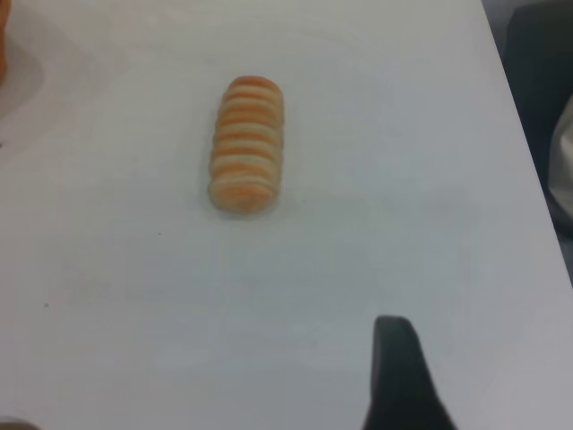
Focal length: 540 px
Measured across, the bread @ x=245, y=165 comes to 62 millimetres.
